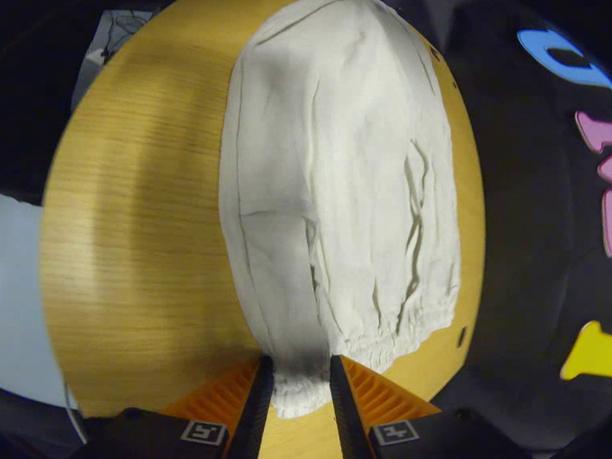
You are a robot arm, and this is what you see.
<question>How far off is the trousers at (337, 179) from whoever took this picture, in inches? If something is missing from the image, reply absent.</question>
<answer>6.0</answer>
